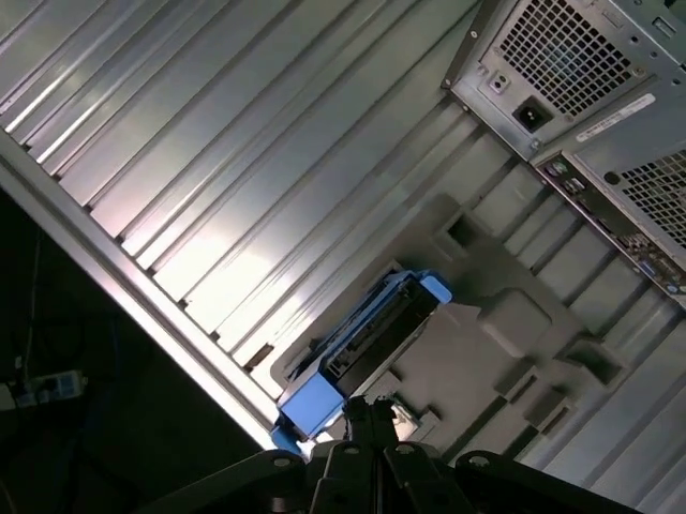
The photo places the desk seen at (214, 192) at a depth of 370 millimeters.
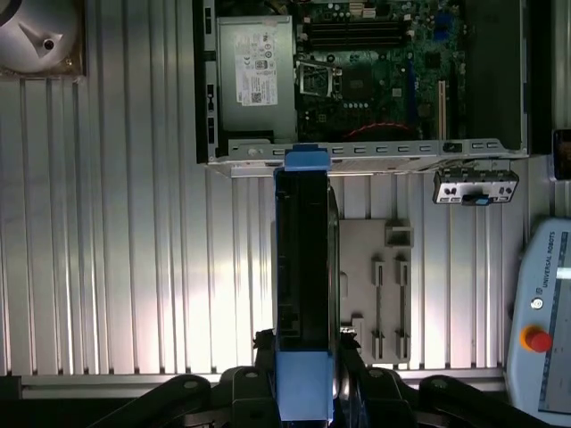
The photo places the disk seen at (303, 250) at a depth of 130 millimeters.
